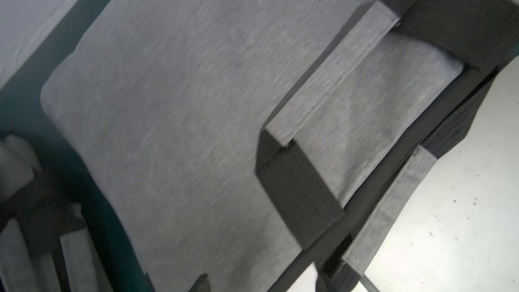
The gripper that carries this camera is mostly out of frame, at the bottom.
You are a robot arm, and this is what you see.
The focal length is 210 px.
Relative to the jaws, the side-to-side position of the laptop at (454,214) is 5.9 inches to the right.
To be level with the laptop at (454,214), the gripper must still advance 2.8 inches.
